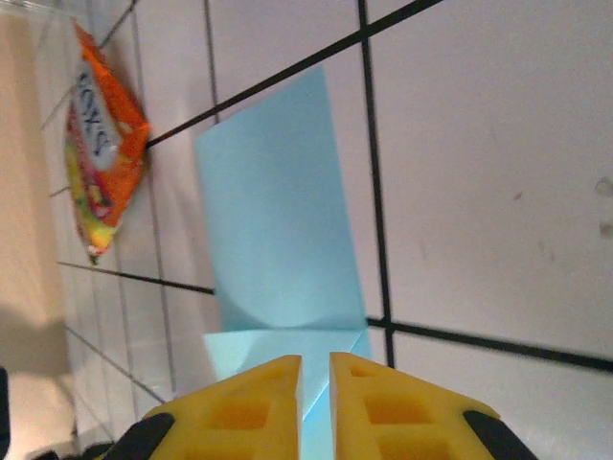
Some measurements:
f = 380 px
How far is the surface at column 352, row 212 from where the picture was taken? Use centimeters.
13.9
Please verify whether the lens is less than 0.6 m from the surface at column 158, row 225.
yes
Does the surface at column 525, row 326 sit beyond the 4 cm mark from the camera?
yes
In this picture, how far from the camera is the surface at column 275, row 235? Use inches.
6.8
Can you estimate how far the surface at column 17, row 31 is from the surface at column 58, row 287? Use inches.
16.5
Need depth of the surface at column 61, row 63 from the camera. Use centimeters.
43.6
